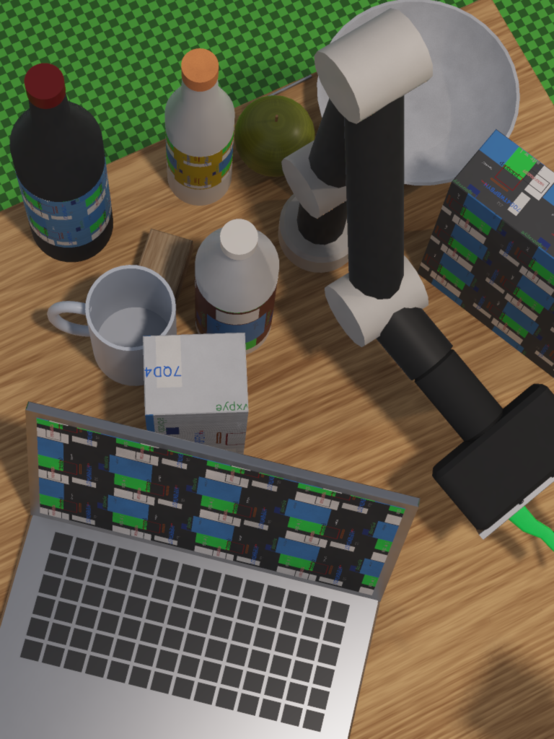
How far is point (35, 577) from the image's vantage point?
4.852ft

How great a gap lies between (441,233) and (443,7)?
0.855 ft

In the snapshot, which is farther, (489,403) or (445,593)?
(445,593)

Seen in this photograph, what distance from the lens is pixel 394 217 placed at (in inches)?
51.03

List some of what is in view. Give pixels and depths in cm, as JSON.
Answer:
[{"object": "bottle", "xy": [236, 283], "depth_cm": 139.0}, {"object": "laptop", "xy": [188, 589], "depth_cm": 148.1}]

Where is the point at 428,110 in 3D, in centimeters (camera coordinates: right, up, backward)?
(14.3, 24.5, -162.5)

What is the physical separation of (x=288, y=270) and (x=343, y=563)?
294 mm

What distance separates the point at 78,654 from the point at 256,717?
0.16 metres

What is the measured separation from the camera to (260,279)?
139.7cm

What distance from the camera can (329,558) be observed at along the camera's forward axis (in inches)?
56.48

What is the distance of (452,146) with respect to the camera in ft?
5.29

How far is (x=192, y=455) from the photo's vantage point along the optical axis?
1334mm

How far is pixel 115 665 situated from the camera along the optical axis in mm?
1460

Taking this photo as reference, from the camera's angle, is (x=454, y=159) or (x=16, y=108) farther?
(x=16, y=108)

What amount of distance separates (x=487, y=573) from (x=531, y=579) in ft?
0.13

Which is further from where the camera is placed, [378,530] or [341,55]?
[378,530]

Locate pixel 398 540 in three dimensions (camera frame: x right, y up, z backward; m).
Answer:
(0.098, -0.138, -1.380)

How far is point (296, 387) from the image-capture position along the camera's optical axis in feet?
5.08
